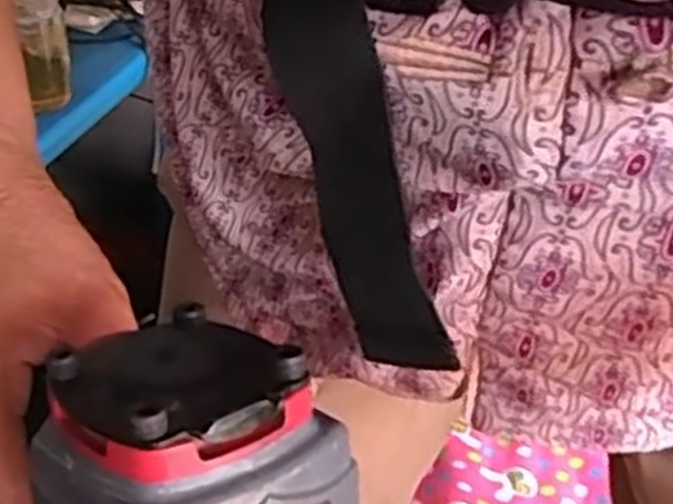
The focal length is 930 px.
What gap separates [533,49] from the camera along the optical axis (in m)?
0.242

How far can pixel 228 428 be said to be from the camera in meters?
0.192

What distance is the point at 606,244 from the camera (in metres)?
0.300

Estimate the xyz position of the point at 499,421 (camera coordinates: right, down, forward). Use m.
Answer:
(0.057, 0.064, 0.395)

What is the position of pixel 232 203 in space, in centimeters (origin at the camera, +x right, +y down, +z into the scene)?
(-4.2, -1.9, 37.1)

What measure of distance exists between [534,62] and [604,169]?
35 mm

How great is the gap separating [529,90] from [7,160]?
0.497ft

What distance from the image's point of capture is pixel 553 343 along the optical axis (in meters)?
0.343

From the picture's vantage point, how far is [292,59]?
25.5cm

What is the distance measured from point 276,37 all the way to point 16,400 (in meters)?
0.123

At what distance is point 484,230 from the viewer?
304 millimetres

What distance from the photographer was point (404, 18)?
25.0cm

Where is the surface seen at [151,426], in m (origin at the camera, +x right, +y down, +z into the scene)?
(-0.037, 0.035, 0.183)

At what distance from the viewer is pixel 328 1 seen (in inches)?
9.72

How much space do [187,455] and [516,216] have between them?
0.148 metres

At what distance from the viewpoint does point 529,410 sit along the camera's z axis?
38.6 cm
